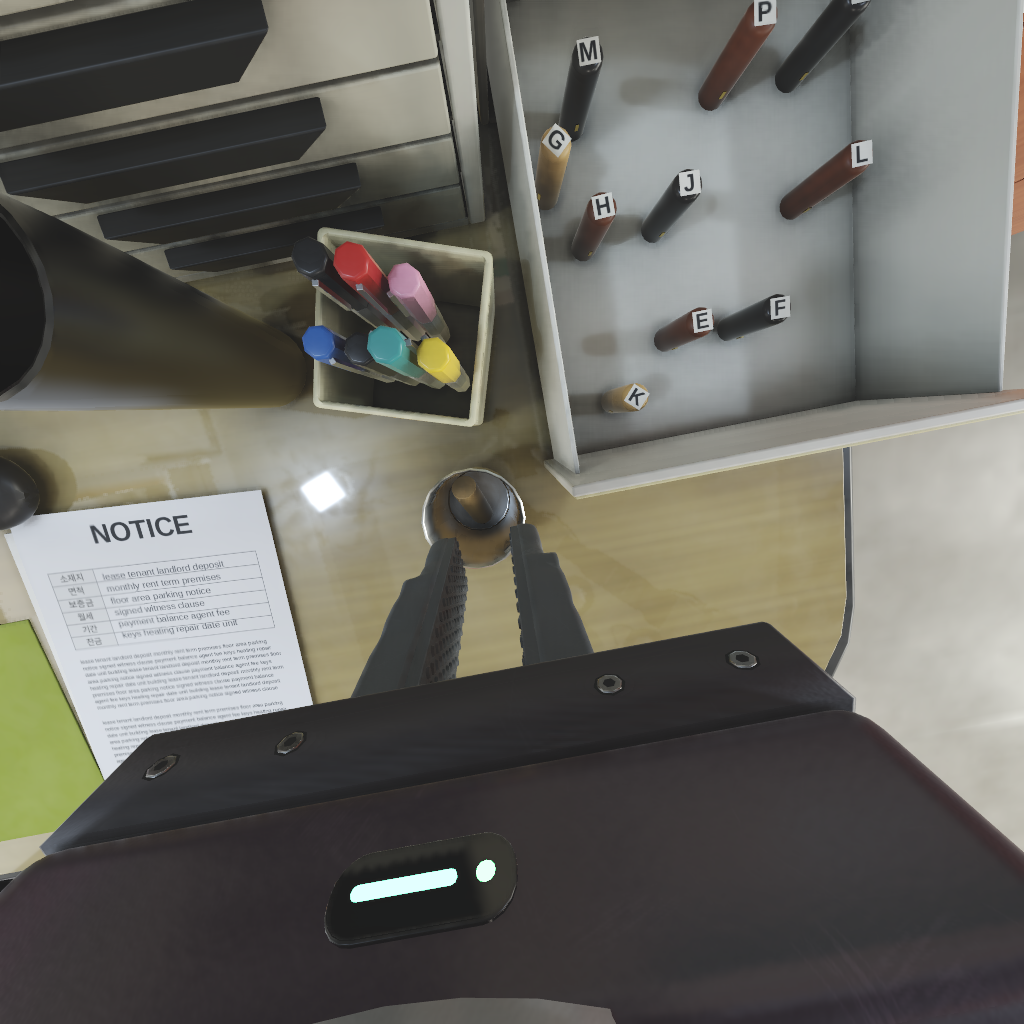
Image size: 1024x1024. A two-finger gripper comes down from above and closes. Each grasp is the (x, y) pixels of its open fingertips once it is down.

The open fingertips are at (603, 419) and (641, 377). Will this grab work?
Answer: Yes

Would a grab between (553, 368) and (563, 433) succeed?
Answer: No

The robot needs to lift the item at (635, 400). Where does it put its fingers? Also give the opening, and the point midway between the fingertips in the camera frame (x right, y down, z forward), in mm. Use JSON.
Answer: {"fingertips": [[608, 379], [634, 418]], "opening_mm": 33, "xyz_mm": [78, -80, 298]}

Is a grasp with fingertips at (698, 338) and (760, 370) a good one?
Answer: No

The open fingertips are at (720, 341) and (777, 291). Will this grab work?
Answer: Yes

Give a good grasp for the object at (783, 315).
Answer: [[742, 290], [756, 347]]

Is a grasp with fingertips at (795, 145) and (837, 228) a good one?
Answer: Yes

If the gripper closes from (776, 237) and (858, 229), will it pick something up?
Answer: No

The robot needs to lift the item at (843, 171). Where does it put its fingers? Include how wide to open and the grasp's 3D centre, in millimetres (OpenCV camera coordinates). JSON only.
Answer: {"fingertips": [[806, 155], [834, 213]], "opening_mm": 40, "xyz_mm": [200, -212, 273]}

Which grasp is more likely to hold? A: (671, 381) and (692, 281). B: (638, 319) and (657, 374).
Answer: A

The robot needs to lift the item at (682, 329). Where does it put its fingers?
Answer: [[670, 303], [690, 359]]

